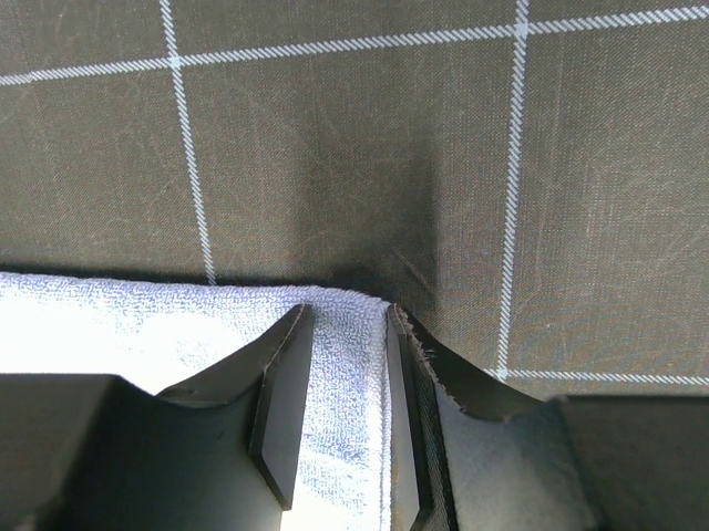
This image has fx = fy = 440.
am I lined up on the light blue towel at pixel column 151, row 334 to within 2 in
no
